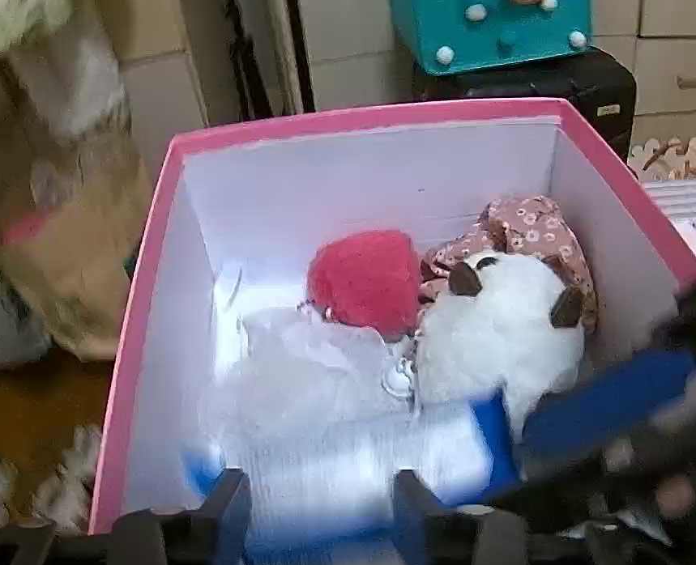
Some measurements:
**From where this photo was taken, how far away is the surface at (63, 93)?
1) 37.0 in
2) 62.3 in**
1

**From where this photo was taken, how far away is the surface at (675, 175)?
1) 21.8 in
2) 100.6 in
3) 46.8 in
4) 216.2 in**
3

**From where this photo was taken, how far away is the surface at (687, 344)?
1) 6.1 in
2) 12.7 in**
1

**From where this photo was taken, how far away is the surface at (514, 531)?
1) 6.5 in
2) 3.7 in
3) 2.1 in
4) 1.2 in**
2

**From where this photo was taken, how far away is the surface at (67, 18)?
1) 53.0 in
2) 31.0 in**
2

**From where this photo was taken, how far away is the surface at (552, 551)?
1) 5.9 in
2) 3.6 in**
2

